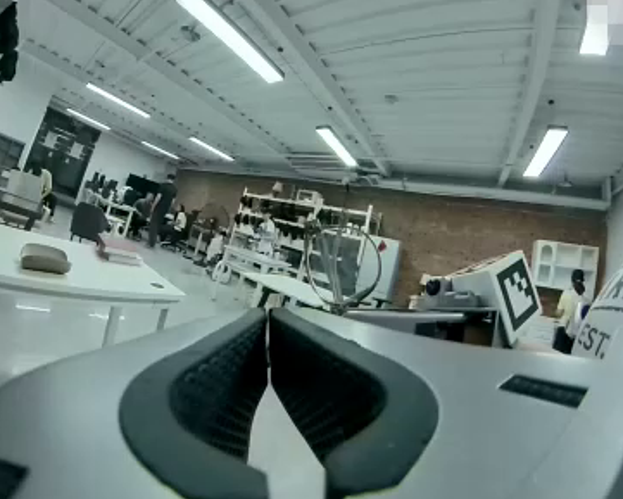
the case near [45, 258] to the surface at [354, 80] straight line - 9.4 feet.
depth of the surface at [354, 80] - 7.8 feet.
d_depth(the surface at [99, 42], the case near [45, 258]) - 4.6 feet.
